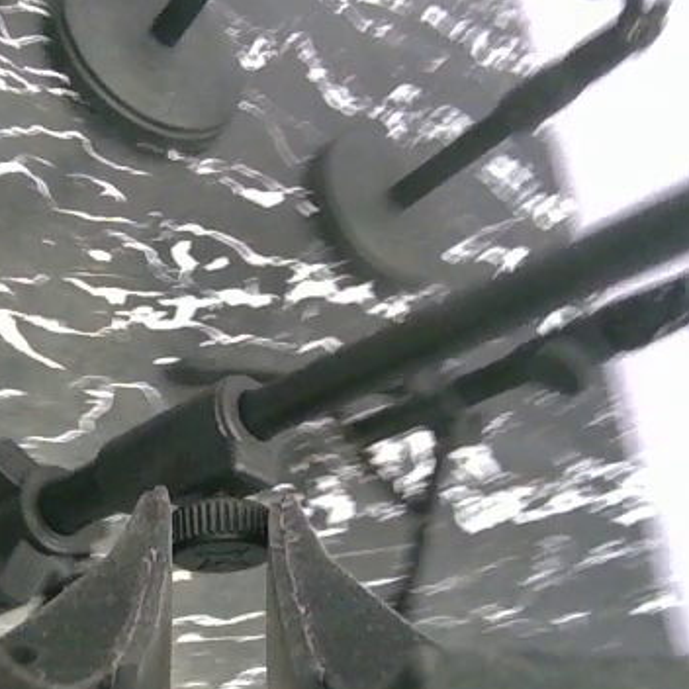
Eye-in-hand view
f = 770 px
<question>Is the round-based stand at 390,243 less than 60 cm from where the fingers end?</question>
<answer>yes</answer>
